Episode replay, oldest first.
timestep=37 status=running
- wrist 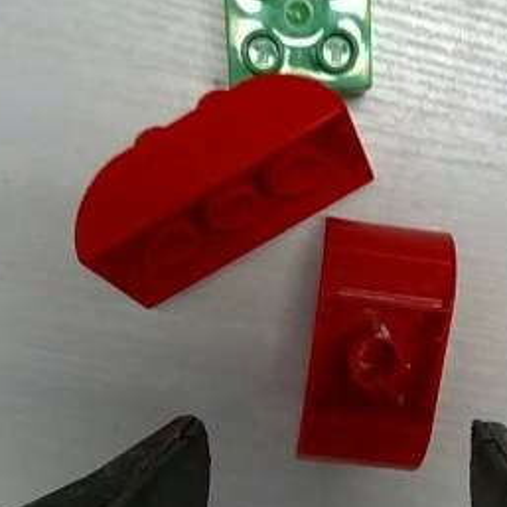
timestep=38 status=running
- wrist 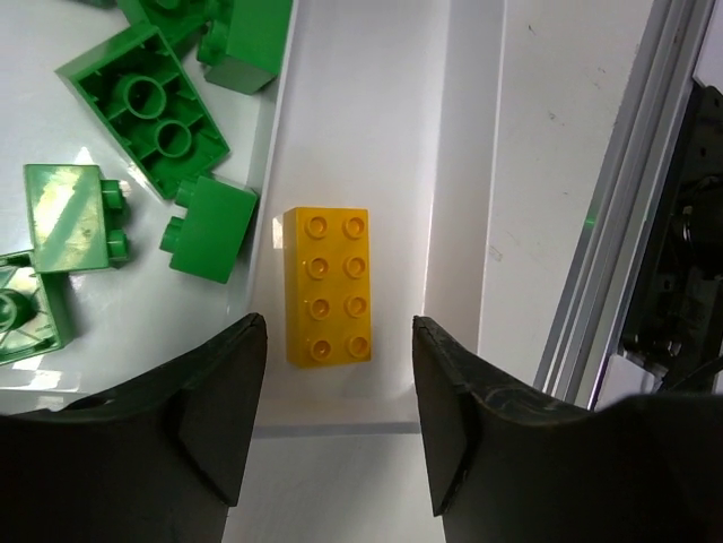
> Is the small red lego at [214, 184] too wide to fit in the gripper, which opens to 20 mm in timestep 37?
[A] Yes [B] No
[A]
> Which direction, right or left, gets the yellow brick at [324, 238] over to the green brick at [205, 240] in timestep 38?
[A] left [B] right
[A]
